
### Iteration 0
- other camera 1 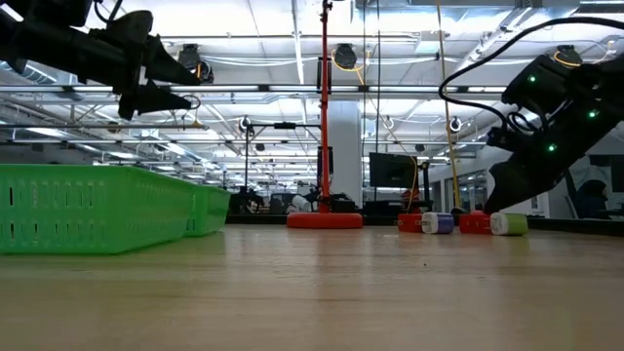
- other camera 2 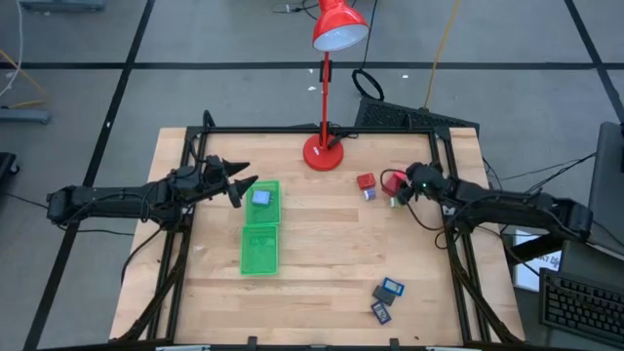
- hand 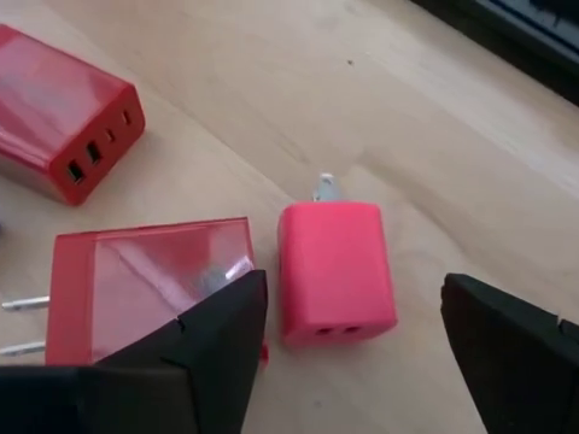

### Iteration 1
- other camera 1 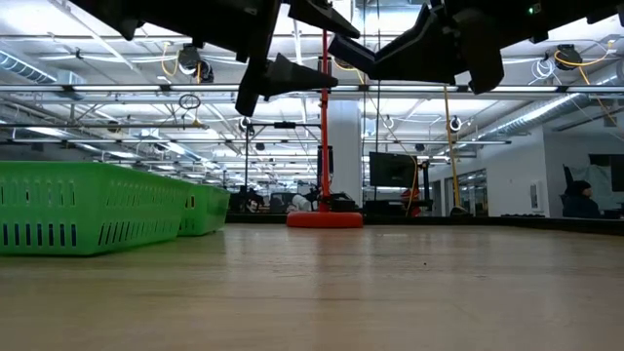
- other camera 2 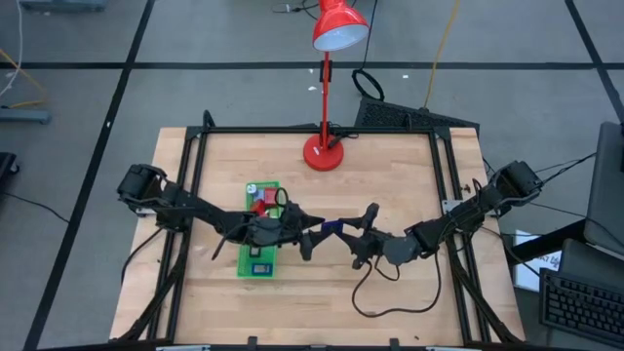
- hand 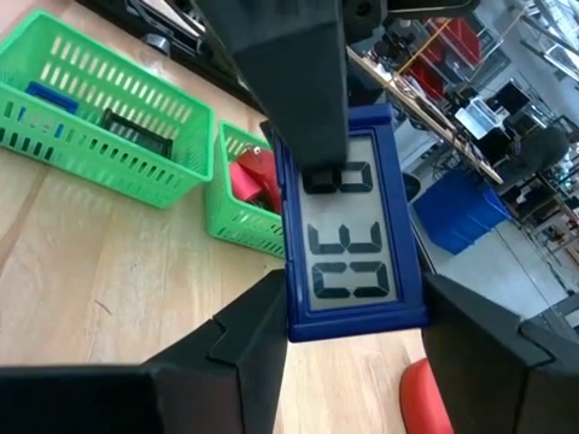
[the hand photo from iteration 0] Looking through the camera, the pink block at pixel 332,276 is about 10.9cm away.
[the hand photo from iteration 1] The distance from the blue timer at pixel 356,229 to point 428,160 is 328.0cm.
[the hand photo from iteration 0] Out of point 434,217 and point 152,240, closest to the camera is point 152,240.
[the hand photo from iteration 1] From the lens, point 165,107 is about 36.9cm away.
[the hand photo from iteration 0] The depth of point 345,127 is 17.2cm.
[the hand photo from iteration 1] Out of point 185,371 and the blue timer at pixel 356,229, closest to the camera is point 185,371.
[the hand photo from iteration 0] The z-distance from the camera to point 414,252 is 14.5cm.
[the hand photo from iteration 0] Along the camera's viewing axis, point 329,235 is 11.5cm out.
